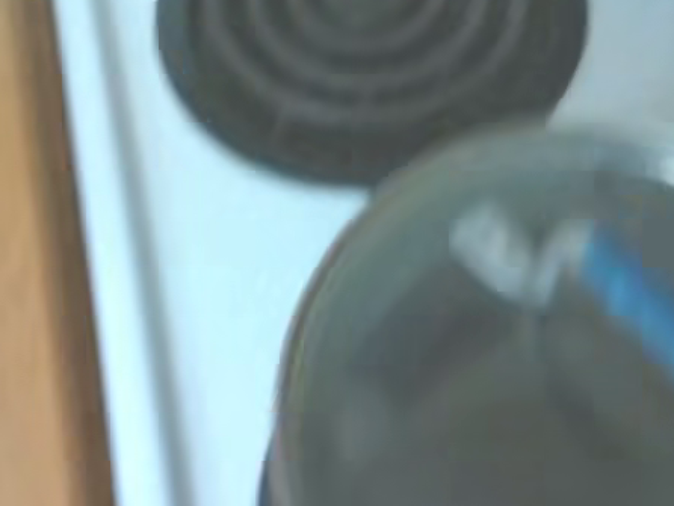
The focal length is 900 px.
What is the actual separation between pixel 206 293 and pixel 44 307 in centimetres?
6.1

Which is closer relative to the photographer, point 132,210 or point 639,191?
point 639,191

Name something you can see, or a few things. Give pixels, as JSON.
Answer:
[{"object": "lid", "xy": [549, 394]}]

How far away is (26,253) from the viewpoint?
363mm

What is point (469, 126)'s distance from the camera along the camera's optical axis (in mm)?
382

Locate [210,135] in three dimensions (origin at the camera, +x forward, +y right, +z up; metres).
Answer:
(0.388, -0.054, 0.050)

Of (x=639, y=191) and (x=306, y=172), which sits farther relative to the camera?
(x=306, y=172)

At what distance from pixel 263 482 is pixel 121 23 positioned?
21.7 centimetres

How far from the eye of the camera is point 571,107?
391 mm

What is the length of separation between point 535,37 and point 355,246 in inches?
6.98

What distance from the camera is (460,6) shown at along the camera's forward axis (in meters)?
0.403

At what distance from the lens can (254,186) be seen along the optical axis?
0.381 metres

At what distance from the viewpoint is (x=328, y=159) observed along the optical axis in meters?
0.380

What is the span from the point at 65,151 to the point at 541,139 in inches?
8.46

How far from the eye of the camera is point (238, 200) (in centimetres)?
37.9

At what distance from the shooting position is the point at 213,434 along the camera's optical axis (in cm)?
34.0

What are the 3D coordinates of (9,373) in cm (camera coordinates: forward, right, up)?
(34.4, -12.2, -4.5)

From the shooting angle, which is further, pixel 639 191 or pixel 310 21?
pixel 310 21
